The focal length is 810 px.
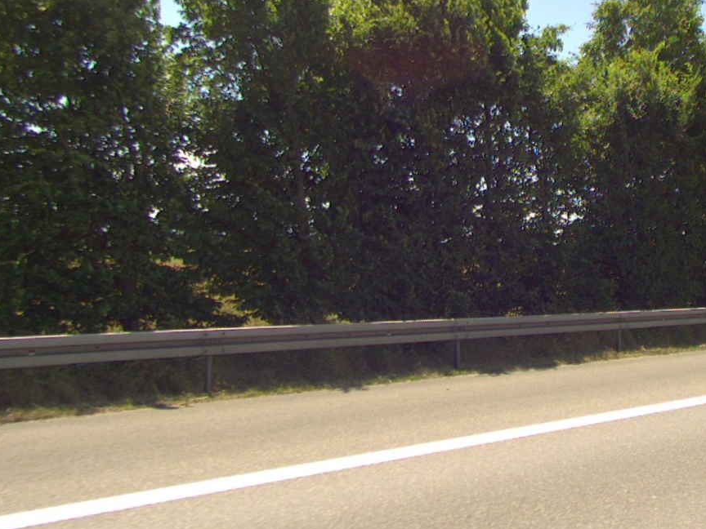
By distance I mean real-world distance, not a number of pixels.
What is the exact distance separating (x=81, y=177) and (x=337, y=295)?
4522mm

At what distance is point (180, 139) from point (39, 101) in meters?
1.99

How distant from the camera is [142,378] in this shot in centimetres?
1161

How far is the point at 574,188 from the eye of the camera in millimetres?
18148

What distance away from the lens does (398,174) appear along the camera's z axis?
1472cm

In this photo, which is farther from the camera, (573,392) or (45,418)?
(573,392)

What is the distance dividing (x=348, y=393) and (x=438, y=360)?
504 centimetres

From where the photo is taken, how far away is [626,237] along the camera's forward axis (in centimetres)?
1850

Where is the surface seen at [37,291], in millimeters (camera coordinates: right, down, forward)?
(-4307, 358, 11737)

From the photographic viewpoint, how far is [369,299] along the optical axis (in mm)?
14499

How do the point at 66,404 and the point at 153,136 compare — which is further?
the point at 153,136

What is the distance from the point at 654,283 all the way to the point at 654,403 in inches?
425

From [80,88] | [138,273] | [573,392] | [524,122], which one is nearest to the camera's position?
[573,392]

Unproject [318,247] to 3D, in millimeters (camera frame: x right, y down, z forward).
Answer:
(-552, -265, 13792)

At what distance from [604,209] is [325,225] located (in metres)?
7.19

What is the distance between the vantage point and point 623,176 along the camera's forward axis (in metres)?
18.1

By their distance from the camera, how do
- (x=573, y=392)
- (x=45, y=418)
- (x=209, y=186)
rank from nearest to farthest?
(x=45, y=418), (x=573, y=392), (x=209, y=186)

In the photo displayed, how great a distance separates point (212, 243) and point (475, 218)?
5.15 meters

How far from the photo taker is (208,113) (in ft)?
44.0

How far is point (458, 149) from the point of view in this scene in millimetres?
15675

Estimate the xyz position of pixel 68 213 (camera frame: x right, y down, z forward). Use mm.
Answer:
(-4085, -710, 12312)

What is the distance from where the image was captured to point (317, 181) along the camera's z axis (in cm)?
1493

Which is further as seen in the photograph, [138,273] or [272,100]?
[272,100]
